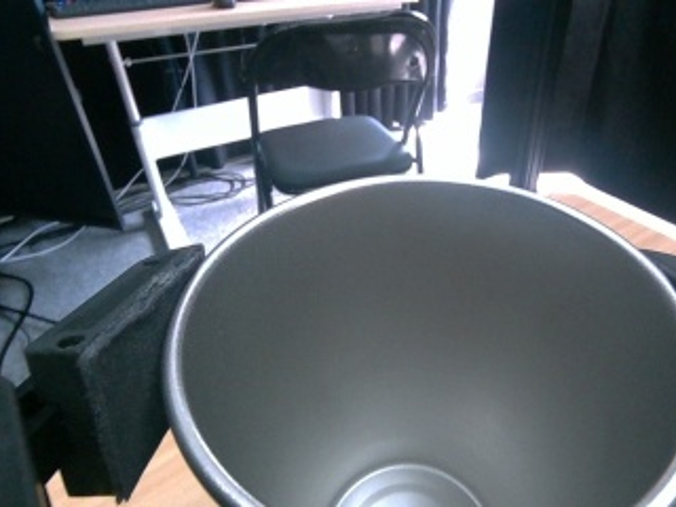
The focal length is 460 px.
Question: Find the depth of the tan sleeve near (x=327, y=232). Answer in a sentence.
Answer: I can't see the tan sleeve here.

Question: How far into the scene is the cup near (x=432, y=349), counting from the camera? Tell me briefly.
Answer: Depth: 0.12 metres.

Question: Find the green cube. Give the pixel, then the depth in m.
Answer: I don't see a green cube.

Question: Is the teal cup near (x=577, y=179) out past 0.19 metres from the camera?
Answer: The camera can't see the teal cup from here.

